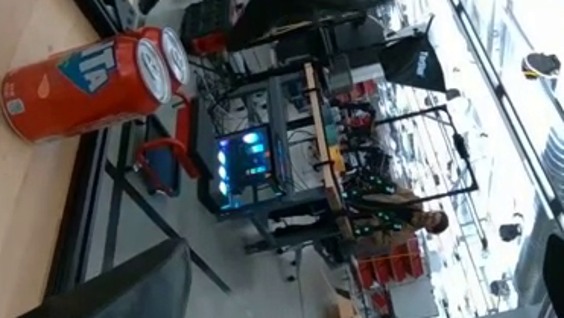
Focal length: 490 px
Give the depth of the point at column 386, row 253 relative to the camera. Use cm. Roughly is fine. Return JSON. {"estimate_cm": 333}
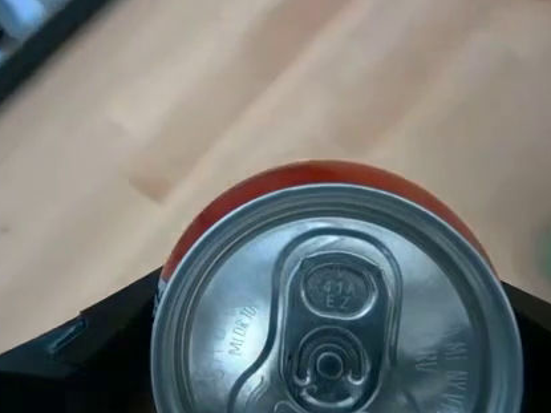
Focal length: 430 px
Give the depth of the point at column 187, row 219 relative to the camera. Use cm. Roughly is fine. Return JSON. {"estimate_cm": 33}
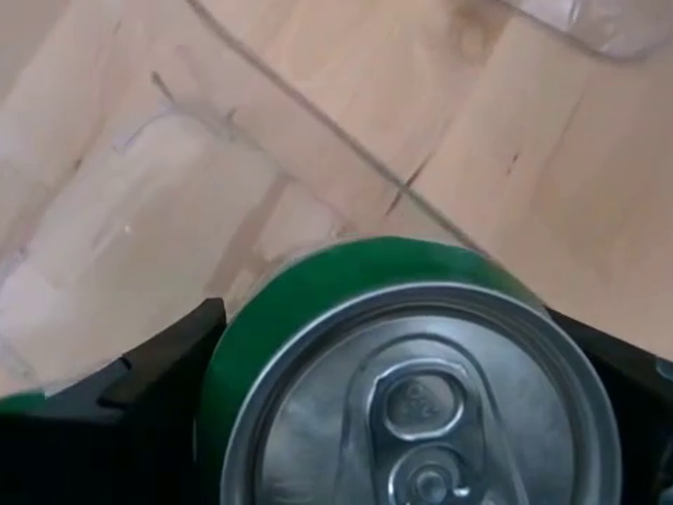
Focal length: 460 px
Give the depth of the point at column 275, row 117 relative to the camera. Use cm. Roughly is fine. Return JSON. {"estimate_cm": 21}
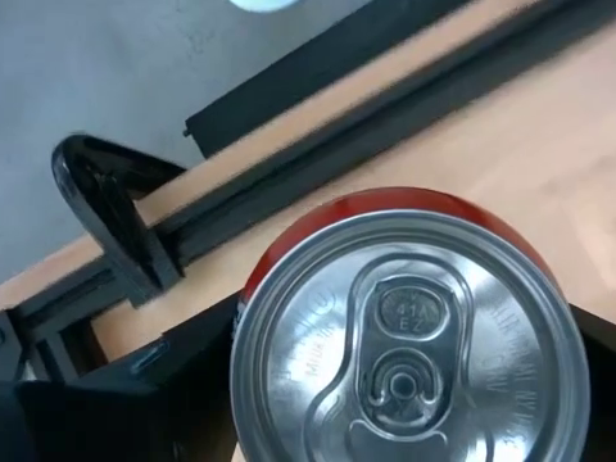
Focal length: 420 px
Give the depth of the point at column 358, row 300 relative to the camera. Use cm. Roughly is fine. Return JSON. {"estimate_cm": 7}
